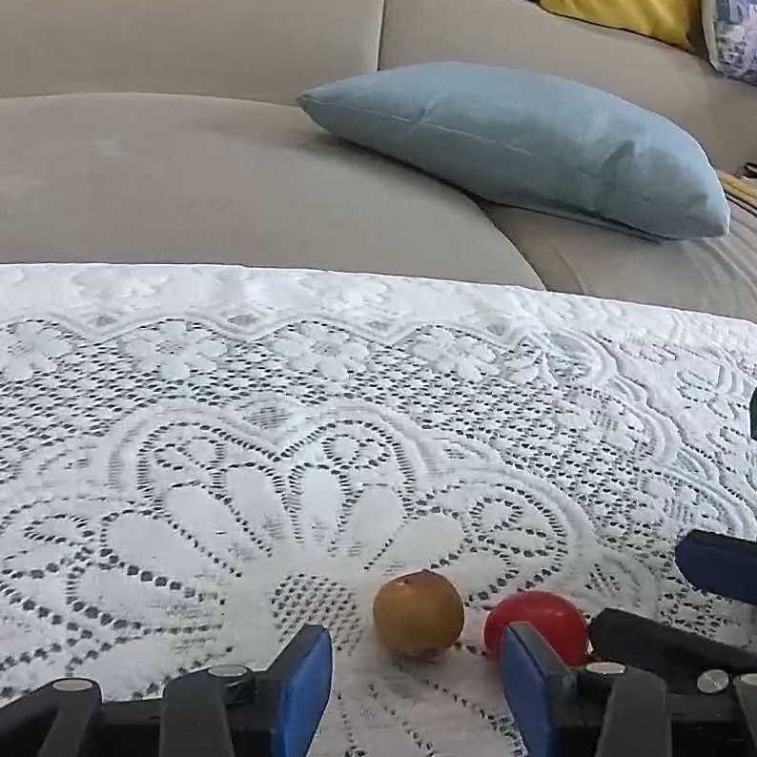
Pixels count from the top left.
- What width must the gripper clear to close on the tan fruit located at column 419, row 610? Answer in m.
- About 0.027 m.
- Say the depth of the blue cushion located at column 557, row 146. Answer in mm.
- About 639 mm.
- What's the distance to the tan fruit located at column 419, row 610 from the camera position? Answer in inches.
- About 8.0 in.
